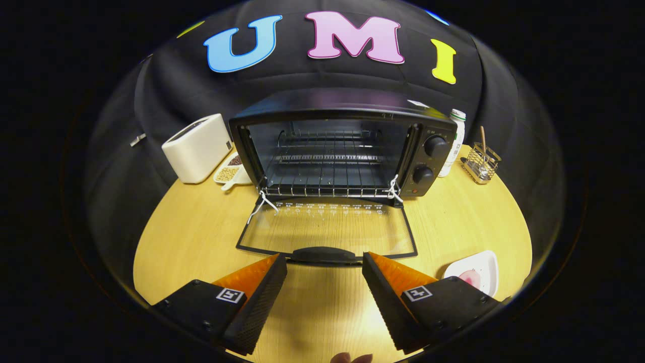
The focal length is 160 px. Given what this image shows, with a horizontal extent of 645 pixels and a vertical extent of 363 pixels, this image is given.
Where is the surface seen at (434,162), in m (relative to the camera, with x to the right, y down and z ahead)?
(0.178, -0.049, 0.231)

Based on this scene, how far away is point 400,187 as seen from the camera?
281mm

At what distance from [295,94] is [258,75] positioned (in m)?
0.357

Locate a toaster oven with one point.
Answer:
(342, 146)

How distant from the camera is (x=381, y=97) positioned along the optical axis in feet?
0.806

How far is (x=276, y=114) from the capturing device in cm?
18.2

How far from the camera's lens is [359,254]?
0.244 metres

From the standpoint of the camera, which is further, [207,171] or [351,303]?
[207,171]

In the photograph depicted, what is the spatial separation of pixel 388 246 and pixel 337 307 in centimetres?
14.1

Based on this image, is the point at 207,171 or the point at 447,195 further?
the point at 207,171

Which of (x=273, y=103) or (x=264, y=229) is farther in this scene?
(x=264, y=229)

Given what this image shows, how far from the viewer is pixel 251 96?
495 mm

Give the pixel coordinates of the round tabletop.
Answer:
(176,242)

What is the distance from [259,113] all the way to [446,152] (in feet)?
0.919

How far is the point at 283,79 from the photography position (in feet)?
1.511

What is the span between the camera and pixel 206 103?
18.34 inches

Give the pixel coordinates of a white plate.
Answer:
(486, 262)

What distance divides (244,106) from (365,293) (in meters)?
0.748

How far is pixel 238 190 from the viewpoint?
1.167 feet

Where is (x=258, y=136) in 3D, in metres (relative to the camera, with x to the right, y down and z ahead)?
(-0.110, -0.096, 0.239)
